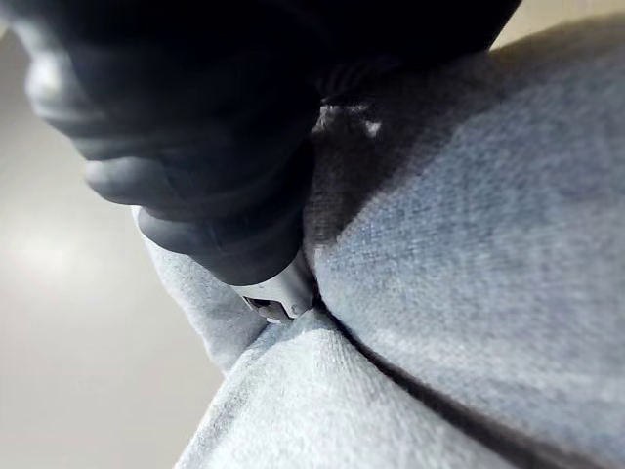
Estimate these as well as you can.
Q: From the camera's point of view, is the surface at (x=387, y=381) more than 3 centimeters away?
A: Yes
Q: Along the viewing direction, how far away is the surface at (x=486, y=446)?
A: It's 4.1 centimeters away.
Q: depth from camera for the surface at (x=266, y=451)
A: Depth: 6.5 centimeters.
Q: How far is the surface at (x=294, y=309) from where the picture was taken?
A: 8.8 centimeters or so.
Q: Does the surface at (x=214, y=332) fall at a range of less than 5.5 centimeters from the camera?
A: No
